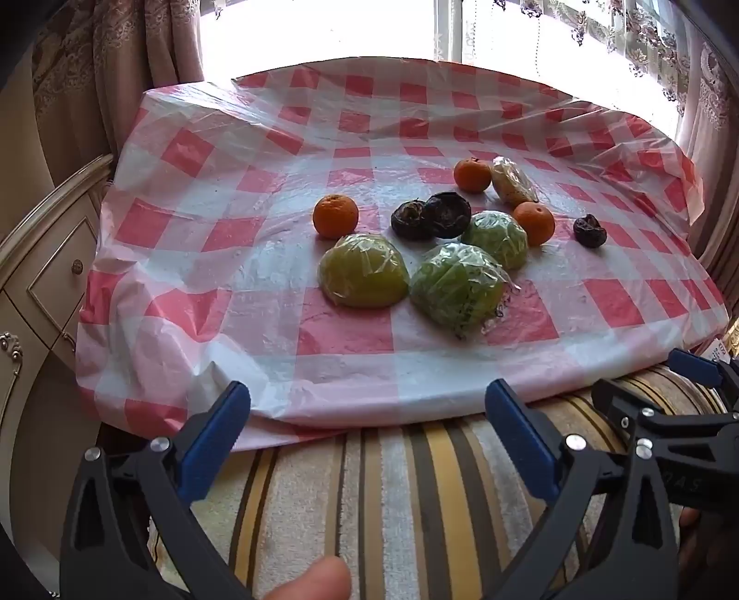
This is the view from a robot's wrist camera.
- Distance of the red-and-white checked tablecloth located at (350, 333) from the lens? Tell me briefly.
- Around 0.170 metres.
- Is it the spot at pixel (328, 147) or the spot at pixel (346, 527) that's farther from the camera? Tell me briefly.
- The more distant is the spot at pixel (328, 147).
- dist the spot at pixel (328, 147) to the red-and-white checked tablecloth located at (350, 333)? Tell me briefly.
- Approximately 0.377 metres.
